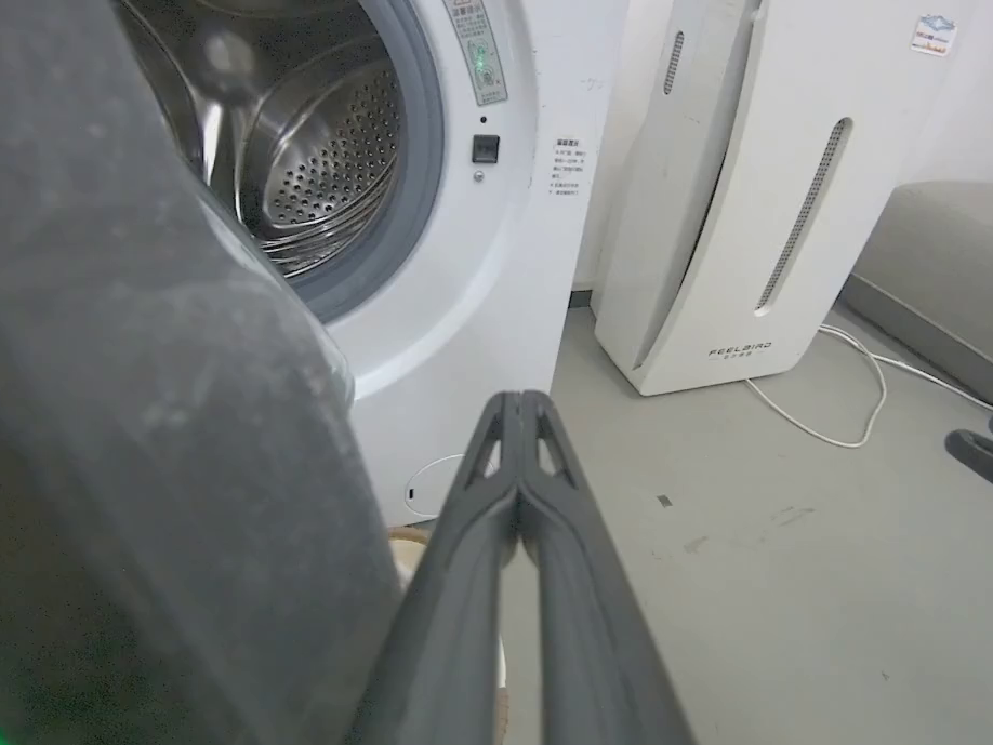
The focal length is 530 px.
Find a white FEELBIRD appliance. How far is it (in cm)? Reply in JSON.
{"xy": [802, 79], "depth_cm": 63.5}
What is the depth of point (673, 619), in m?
0.64
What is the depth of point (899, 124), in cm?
72.4
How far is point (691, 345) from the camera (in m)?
0.89
